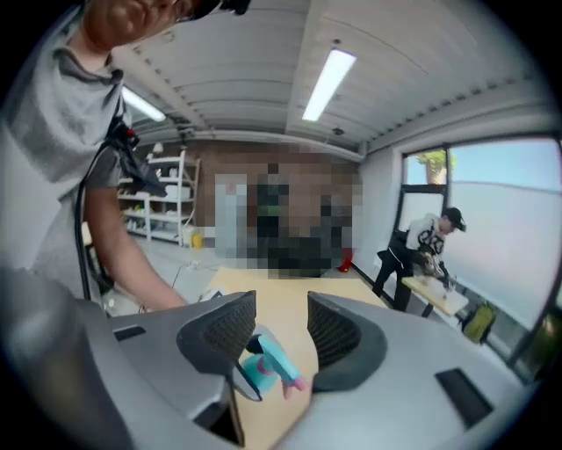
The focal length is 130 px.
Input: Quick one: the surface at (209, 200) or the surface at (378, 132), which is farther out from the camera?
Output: the surface at (209, 200)
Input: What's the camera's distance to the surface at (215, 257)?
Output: 8.2 ft
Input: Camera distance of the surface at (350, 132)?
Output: 7.2 ft
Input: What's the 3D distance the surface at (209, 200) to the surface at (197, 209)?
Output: 1.3 ft
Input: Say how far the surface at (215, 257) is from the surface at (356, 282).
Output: 8.2 ft
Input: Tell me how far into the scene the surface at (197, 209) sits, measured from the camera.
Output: 9.6 ft
